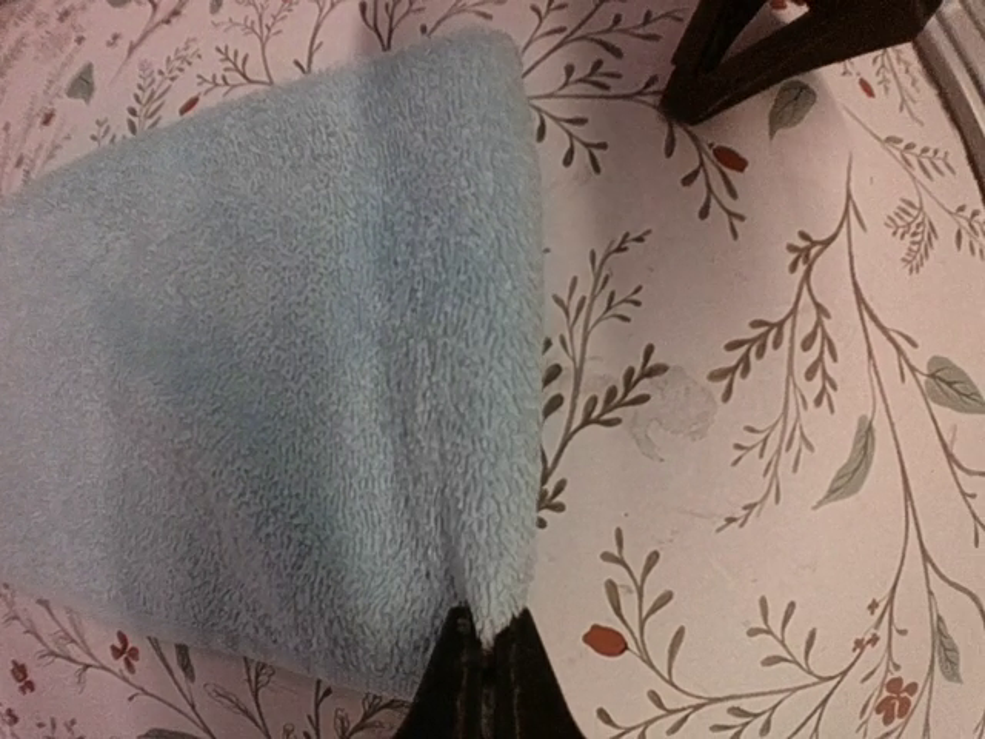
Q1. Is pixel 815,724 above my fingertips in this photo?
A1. no

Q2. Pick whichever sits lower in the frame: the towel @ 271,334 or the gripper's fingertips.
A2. the gripper's fingertips

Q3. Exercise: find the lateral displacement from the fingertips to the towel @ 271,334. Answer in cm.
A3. left by 5.2 cm

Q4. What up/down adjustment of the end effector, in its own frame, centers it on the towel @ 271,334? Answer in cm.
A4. up by 4.2 cm

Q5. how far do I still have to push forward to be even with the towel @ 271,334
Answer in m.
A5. 0.047 m

